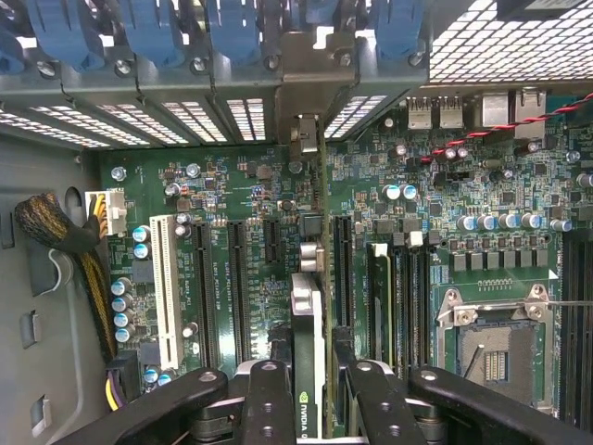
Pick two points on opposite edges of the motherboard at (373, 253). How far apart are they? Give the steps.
Physical size ≈ 29.0 cm
Edge pixels: (109, 237), (585, 266)
Size in pixels = √((585 − 109)² + (266 − 237)²) = 477 px
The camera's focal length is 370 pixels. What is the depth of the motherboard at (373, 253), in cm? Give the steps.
Depth = focal length × physical size ÷ size in pixels = 370 × 29.0 ÷ 477 = 22.5 cm
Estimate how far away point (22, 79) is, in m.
0.098
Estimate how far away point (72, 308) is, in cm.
18.4
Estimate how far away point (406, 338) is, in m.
0.222
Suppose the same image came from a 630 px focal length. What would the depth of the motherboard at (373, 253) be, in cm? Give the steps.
Depth = focal length × physical size ÷ size in pixels = 630 × 29.0 ÷ 477 = 38.3 cm
